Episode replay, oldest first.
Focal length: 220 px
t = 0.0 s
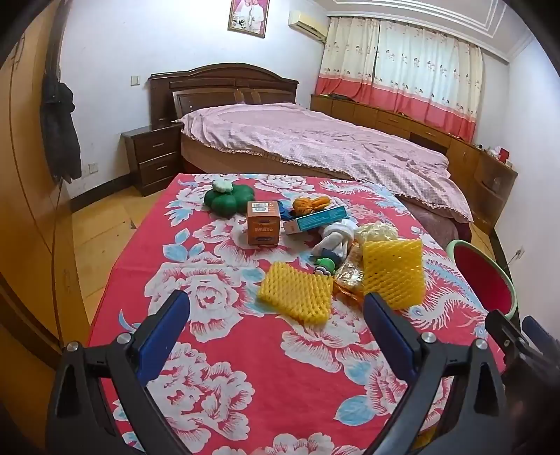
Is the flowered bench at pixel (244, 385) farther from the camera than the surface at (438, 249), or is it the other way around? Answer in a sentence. Of the flowered bench at pixel (244, 385) and the surface at (438, 249), the more distant from the viewpoint is the surface at (438, 249).
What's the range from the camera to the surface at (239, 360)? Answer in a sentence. The z-distance from the camera to the surface at (239, 360) is 17.6 centimetres.
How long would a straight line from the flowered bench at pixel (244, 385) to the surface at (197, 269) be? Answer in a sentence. The Euclidean distance from the flowered bench at pixel (244, 385) to the surface at (197, 269) measures 15.8 centimetres.
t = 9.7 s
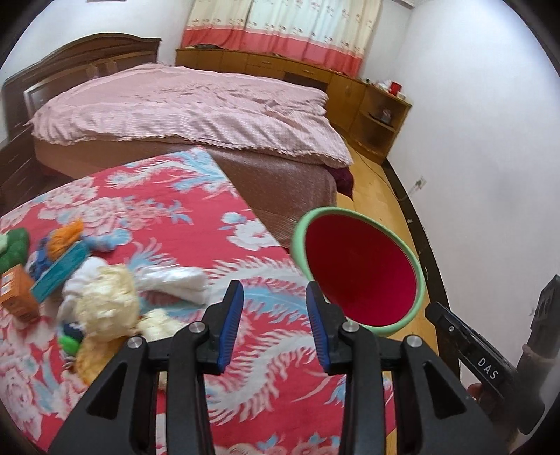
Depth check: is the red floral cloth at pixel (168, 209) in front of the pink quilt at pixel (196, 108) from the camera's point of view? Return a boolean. true
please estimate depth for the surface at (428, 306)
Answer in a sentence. Looking through the camera, the surface at (428, 306) is about 16.1 centimetres away.
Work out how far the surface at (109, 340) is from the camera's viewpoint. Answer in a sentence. The camera is separated from the surface at (109, 340) by 11.0 centimetres.
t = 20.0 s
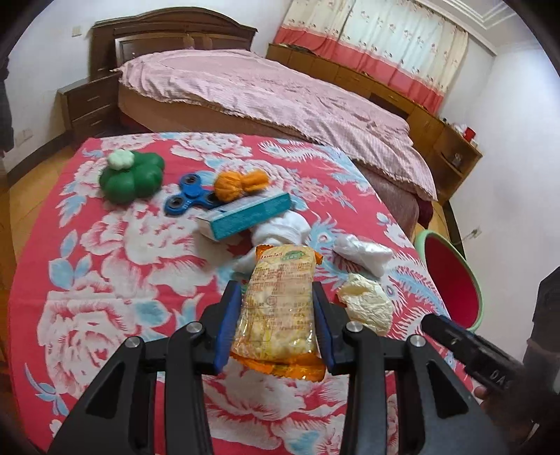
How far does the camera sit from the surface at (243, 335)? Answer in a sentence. In this image, the depth of the surface at (243, 335) is roughly 9.7 centimetres.
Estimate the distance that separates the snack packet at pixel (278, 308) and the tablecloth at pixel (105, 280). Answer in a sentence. Between the snack packet at pixel (278, 308) and the tablecloth at pixel (105, 280), the distance is 16.8 centimetres.
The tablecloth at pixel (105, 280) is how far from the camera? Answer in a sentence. As far as I can tell, the tablecloth at pixel (105, 280) is 15.0 centimetres from the camera.
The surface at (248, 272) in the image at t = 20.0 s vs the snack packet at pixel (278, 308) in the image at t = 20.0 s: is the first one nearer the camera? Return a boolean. false
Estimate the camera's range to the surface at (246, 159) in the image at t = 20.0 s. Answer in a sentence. The camera depth at the surface at (246, 159) in the image at t = 20.0 s is 33.2 centimetres.
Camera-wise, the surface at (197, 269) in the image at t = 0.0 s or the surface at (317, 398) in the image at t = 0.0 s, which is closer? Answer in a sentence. Out of the surface at (197, 269) in the image at t = 0.0 s and the surface at (317, 398) in the image at t = 0.0 s, closest to the camera is the surface at (317, 398) in the image at t = 0.0 s.
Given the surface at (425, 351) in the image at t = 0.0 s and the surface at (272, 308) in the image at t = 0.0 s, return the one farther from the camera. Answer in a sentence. Of the surface at (425, 351) in the image at t = 0.0 s and the surface at (272, 308) in the image at t = 0.0 s, the one with the larger depth is the surface at (272, 308) in the image at t = 0.0 s.
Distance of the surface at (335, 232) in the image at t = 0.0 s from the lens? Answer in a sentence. The distance between the lens and the surface at (335, 232) in the image at t = 0.0 s is 29.2 centimetres.
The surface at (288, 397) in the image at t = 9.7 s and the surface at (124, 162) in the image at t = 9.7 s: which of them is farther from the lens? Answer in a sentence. Between the surface at (288, 397) in the image at t = 9.7 s and the surface at (124, 162) in the image at t = 9.7 s, the more distant from the lens is the surface at (124, 162) in the image at t = 9.7 s.
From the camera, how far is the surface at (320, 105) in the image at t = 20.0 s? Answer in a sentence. The estimated depth of the surface at (320, 105) in the image at t = 20.0 s from the camera is 98.4 centimetres.
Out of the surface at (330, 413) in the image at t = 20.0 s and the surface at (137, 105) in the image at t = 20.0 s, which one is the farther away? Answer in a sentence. Seen from the camera, of the surface at (330, 413) in the image at t = 20.0 s and the surface at (137, 105) in the image at t = 20.0 s the further one is the surface at (137, 105) in the image at t = 20.0 s.
